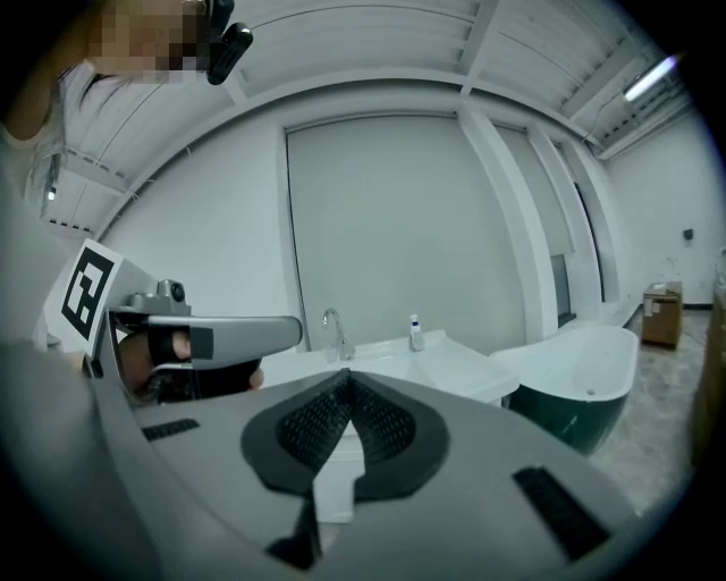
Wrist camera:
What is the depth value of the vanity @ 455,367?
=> The vanity @ 455,367 appears at a camera distance of 19.2 inches.
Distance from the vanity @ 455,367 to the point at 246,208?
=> The Euclidean distance from the point at 246,208 to the vanity @ 455,367 measures 49.6 inches.
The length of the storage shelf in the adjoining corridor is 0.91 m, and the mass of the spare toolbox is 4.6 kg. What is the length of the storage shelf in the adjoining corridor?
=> The storage shelf in the adjoining corridor is 0.91 m long.
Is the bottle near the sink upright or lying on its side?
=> It is upright.
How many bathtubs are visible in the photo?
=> There is one bathtub visible.
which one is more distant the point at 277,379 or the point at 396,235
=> Between the point at 277,379 and the point at 396,235, the one lying at greater depth is the point at 396,235.
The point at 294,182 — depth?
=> Along the camera's viewing axis, the point at 294,182 is 39.8 inches out.
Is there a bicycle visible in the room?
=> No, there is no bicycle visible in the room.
